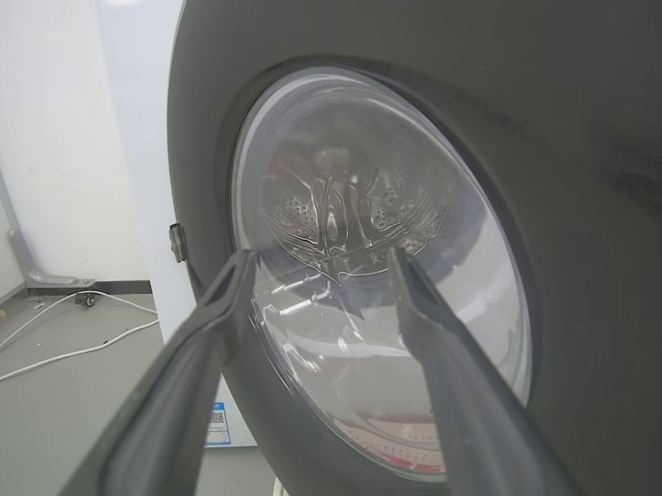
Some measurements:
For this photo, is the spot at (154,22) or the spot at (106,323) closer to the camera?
The nearer one is the spot at (154,22).
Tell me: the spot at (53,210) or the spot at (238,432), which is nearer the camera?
Should be the spot at (238,432).
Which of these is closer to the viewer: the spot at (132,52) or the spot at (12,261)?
Closer: the spot at (132,52)
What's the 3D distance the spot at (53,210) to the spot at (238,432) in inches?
That's roughly 36.9 inches.
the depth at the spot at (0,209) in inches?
Somewhere near 39.2 inches.
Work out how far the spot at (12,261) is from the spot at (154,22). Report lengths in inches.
Approximately 44.2 inches.
